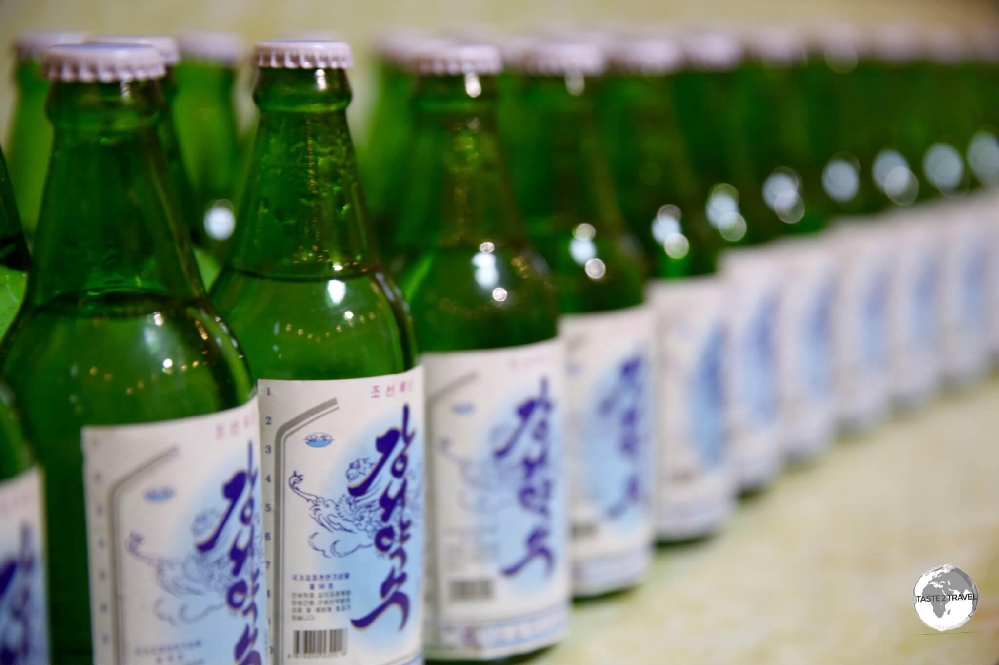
Measured along its longest side, the bottle cap @ (102, 63) is about 3.3 cm.
The bottle cap @ (102, 63) appears at a camera distance of 51.5 cm.
The estimated depth of the green glass bottle @ (481, 375) from the camera is 64.9 cm.
